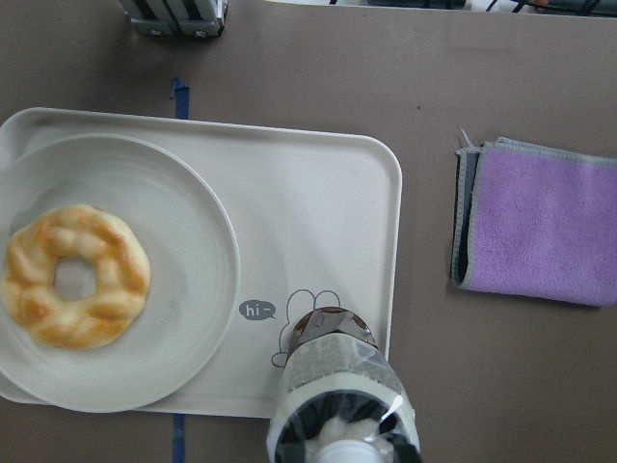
Prompt: Camera-to-spot at (x=597, y=389) range (centimeters)? Digits only.
Response: 36.6

Prompt: depth from camera for the spot at (x=16, y=216)
(in centimeters) Digits only.
Response: 32.6

Prompt: The spot at (x=569, y=24) is how far from the camera (centimeters)? Digits only.
Response: 35.8

